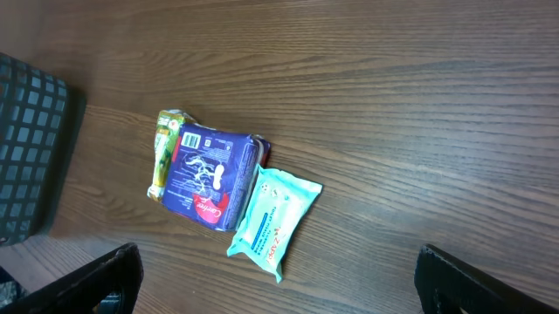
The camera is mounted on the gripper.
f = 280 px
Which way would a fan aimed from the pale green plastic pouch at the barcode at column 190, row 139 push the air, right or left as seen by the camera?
left
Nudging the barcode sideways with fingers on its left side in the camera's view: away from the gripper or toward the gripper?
toward the gripper
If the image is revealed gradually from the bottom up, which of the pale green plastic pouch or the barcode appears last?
the barcode
